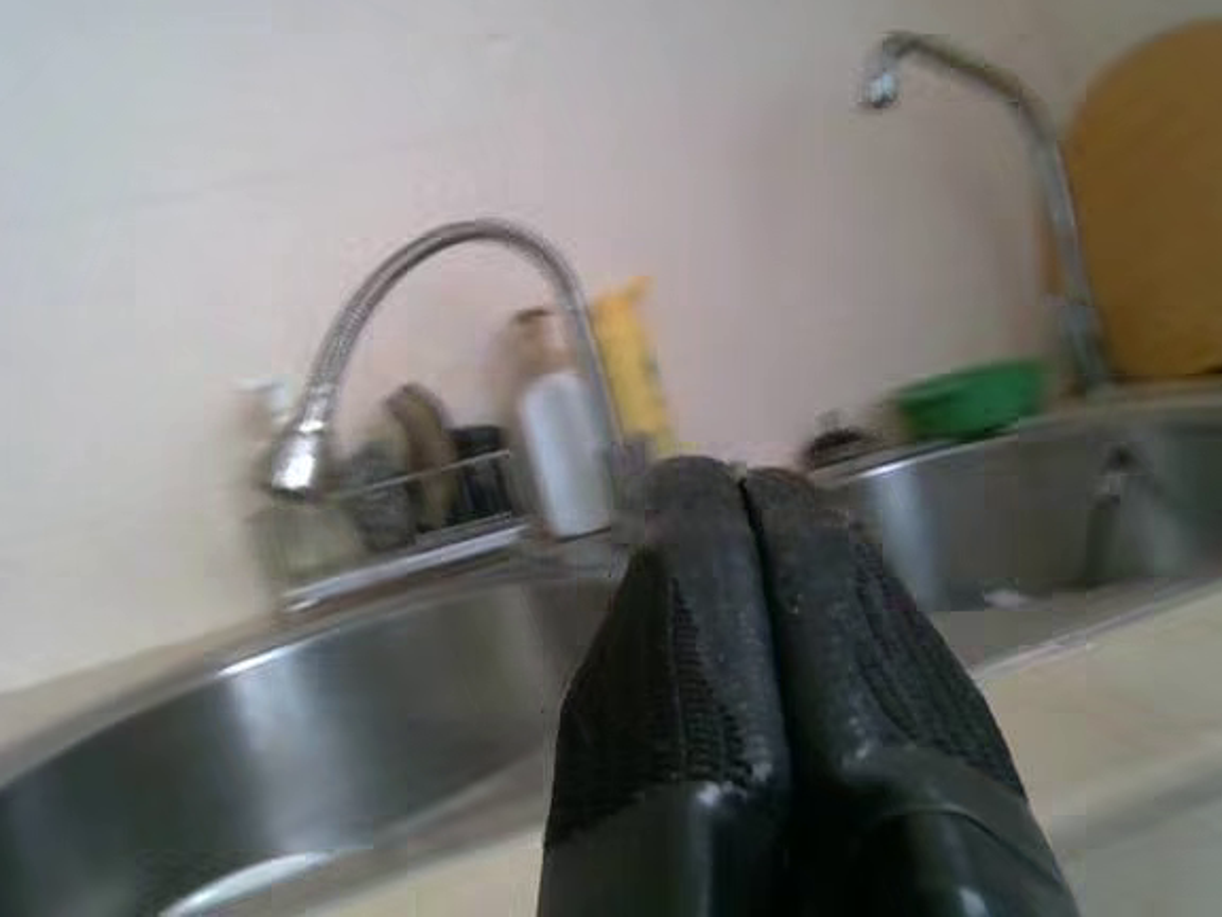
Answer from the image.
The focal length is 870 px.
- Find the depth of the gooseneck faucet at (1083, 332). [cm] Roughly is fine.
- About 74 centimeters.
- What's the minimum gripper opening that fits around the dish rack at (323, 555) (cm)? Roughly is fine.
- 7 centimeters
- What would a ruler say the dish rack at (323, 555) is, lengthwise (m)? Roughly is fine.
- Best guess, 0.19 meters.
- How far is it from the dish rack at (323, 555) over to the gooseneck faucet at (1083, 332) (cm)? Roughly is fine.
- 65 centimeters or so.
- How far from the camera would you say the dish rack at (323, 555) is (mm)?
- Around 641 millimeters.
